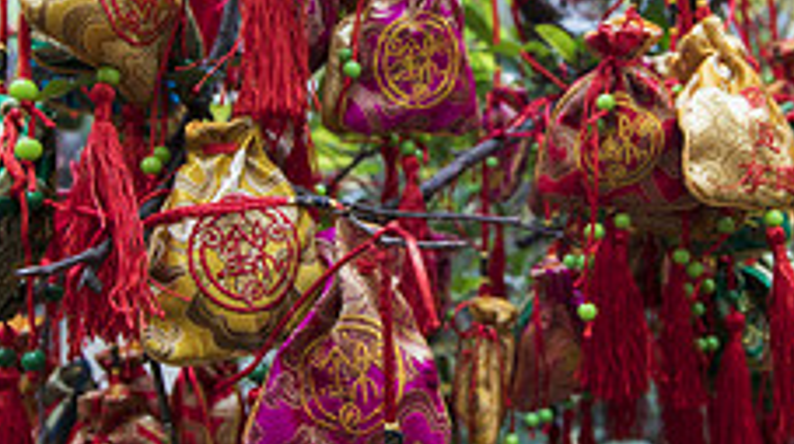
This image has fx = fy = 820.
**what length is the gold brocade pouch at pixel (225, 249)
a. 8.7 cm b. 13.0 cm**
a. 8.7 cm

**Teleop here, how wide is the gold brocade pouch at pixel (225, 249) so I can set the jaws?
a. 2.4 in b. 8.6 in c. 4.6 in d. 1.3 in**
a. 2.4 in

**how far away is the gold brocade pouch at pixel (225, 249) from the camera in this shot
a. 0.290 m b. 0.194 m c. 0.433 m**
a. 0.290 m

